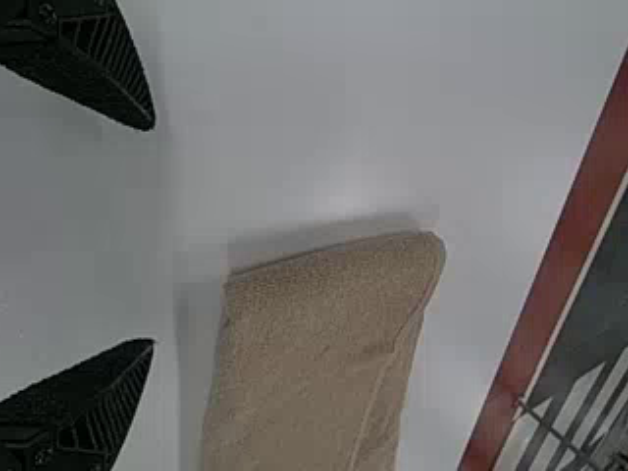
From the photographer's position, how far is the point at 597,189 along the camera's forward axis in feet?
7.675

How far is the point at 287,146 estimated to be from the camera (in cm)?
24.4

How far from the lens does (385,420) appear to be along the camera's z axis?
1.400 ft

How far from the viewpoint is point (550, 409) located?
146.84 inches

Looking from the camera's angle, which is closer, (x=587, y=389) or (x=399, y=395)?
(x=399, y=395)

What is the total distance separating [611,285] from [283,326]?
12.090 feet

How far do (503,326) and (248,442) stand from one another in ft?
1.086

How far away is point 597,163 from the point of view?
87.01 inches

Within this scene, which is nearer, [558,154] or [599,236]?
[558,154]

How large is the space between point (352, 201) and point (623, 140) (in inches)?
102.88

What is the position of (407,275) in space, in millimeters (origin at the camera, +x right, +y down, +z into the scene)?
(72, 31, 328)

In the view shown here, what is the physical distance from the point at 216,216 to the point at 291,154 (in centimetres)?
5.6

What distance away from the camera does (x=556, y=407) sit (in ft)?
12.449

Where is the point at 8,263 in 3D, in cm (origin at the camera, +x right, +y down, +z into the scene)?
(-14.1, 1.3, 19.7)

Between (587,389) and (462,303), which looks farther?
(587,389)

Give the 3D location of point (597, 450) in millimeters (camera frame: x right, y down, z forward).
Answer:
(3956, 3000, 5801)

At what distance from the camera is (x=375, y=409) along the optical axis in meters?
0.406

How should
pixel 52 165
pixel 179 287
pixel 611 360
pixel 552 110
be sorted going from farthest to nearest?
pixel 611 360, pixel 552 110, pixel 179 287, pixel 52 165

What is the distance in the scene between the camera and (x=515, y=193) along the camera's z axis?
1.270ft

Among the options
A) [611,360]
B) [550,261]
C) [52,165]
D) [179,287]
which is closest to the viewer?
[52,165]

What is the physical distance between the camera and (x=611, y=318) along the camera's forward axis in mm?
3546

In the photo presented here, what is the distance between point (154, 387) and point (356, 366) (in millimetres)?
162

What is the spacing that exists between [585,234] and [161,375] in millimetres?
2853
